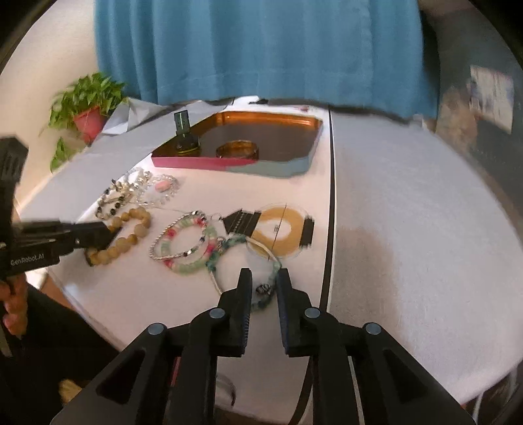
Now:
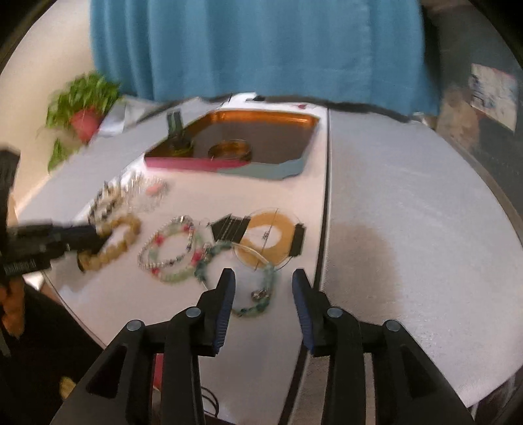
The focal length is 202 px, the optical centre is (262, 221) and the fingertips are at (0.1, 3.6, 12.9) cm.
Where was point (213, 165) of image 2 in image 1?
[221, 163]
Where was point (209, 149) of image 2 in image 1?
[216, 148]
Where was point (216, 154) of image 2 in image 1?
[224, 153]
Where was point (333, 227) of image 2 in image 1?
[338, 223]
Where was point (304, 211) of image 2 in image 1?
[312, 206]
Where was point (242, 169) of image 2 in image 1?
[250, 167]
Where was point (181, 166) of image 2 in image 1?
[189, 164]
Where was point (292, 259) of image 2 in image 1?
[303, 251]
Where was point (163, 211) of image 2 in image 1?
[173, 205]
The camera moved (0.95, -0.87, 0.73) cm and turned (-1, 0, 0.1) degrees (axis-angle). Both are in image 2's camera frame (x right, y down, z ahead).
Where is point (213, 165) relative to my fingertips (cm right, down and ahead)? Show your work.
Same point in image 1: (221, 163)
Lens distortion: small
Corrected for the turn = (221, 163) rotated by (1, 0, -0.1) degrees = (221, 159)
Shift in x = 221 − 213 = 8 px, too small to triangulate
Estimated depth ≈ 22.5 cm
Right of the camera ≈ -5.7 cm
Down from the camera ≈ -6.5 cm
From the fingertips = (right, down, depth) − fingertips = (-5.7, -6.5, 22.5) − (0.1, 3.6, 12.9) = (-5.8, -10.1, 9.6) cm
Between the fingers? no
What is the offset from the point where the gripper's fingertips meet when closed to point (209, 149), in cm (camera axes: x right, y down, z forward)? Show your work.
Same point in image 1: (216, 148)
Lens distortion: small
Corrected for the turn = (216, 148) rotated by (1, 0, -0.1) degrees = (216, 144)
Shift in x = 216 − 209 = 7 px, too small to triangulate
Estimated depth ≈ 27.3 cm
Right of the camera ≈ -7.6 cm
Down from the camera ≈ -10.4 cm
From the fingertips = (right, down, depth) − fingertips = (-7.6, -10.4, 27.3) − (0.1, 3.6, 12.9) = (-7.7, -14.0, 14.4) cm
Between the fingers? no
